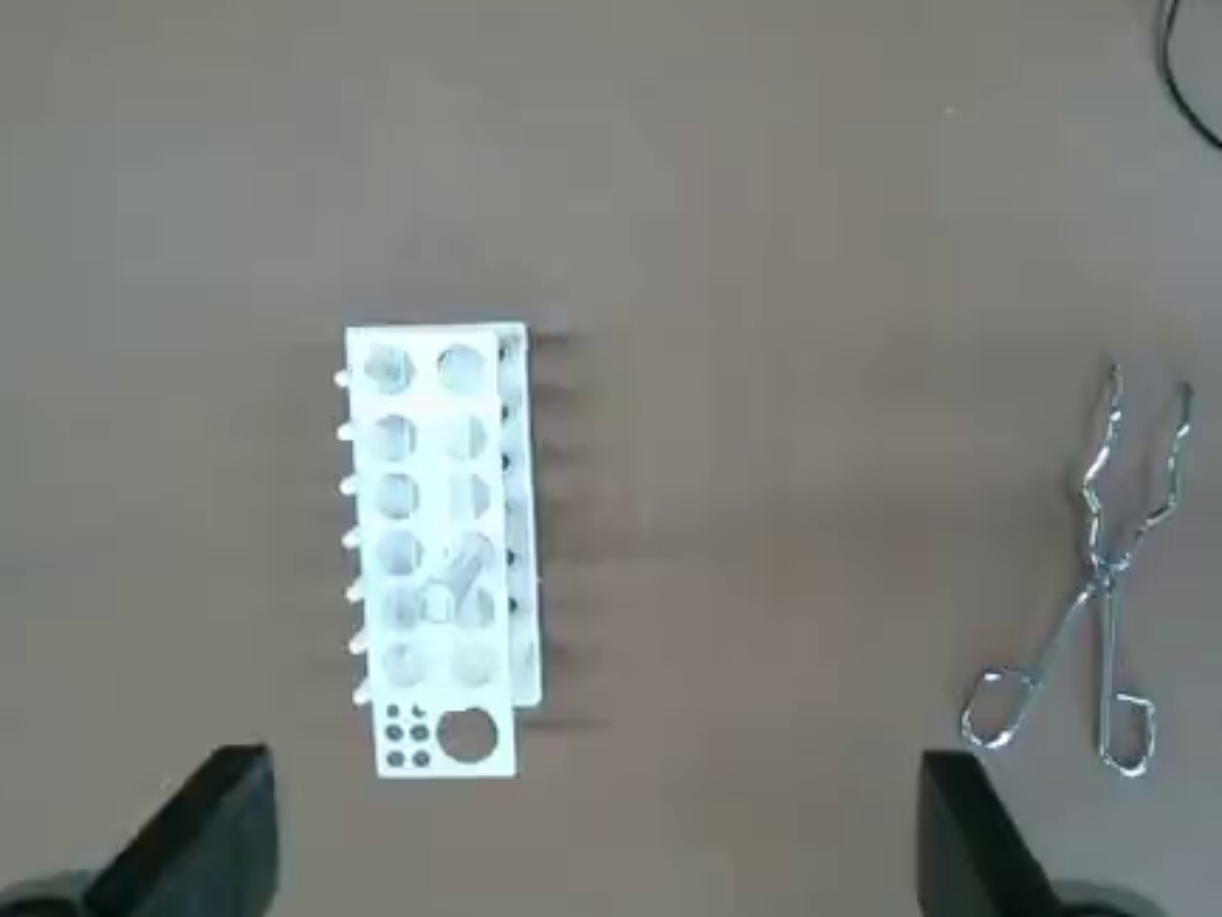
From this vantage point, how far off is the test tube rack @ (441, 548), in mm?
530mm
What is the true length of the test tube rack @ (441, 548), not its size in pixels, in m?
0.224m
